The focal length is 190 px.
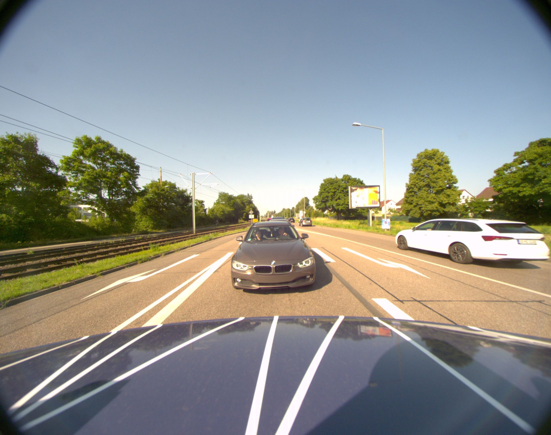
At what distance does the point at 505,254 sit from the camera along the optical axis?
4917 mm

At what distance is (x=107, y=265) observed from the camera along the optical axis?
739 centimetres

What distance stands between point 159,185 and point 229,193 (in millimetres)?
39670

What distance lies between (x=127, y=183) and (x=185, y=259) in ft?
66.4

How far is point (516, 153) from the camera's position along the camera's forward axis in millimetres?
26410

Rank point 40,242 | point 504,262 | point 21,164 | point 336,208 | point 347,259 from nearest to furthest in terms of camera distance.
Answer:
point 504,262 → point 347,259 → point 21,164 → point 40,242 → point 336,208

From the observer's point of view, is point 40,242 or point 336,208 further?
point 336,208

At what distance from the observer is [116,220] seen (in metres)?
25.0

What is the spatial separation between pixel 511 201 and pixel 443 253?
31032mm

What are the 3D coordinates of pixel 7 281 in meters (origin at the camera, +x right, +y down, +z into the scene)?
(-8.50, 1.94, 6.11)

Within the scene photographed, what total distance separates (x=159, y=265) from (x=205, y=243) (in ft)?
21.5

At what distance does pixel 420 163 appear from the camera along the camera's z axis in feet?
126

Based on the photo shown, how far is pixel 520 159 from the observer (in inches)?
1009

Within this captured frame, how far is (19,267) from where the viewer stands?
8419 millimetres

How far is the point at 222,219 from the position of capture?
62.5 metres

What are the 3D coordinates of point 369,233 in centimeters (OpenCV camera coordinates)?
(886, 137, 1847)

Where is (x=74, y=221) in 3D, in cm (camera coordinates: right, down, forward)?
(-2075, 22, 1991)

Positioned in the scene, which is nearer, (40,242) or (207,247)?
(207,247)

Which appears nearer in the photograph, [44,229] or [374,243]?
[374,243]

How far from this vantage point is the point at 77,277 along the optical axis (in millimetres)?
6063

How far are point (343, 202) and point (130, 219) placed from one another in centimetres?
4911

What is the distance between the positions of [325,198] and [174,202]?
41888 millimetres

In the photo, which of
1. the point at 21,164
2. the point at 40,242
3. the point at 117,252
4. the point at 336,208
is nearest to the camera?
the point at 117,252
